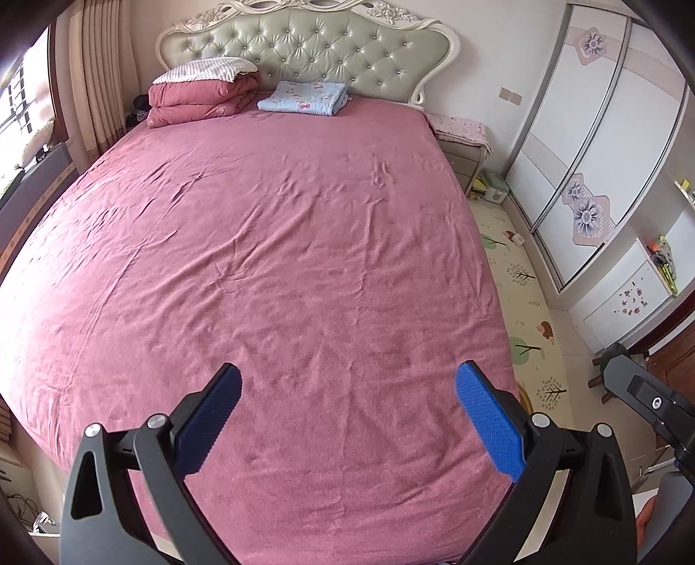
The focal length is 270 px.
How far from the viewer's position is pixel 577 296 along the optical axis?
1.224 m

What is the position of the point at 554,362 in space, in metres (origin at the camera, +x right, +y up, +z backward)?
(1.135, -0.394, -1.115)

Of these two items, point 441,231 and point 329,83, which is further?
point 329,83

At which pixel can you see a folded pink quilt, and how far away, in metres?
(200,98), 1.013 metres

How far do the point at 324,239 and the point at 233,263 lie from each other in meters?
0.226

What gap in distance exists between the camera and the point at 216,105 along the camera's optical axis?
109.7cm

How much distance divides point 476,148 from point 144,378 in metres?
2.017

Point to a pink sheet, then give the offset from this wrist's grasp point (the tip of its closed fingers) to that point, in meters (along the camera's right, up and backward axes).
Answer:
[282,261], offset (-0.150, 0.102, -0.465)

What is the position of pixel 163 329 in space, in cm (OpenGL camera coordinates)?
(-38.3, -8.0, -45.1)

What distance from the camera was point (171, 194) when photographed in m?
0.702

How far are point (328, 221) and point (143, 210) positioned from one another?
61.7cm

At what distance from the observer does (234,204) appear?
2.274ft

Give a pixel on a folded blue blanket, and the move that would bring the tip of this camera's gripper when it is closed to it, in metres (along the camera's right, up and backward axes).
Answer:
(304, 98), offset (-0.252, 1.135, -1.096)

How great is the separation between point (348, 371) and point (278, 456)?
0.194 metres

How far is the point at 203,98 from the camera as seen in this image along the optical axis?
40.18 inches

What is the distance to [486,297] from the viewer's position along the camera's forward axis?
619 mm

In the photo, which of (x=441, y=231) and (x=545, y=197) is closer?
(x=441, y=231)

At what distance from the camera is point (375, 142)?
1.039 m

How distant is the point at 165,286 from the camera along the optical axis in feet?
1.667

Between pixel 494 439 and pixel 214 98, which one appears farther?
pixel 214 98

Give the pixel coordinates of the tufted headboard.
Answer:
(304,48)
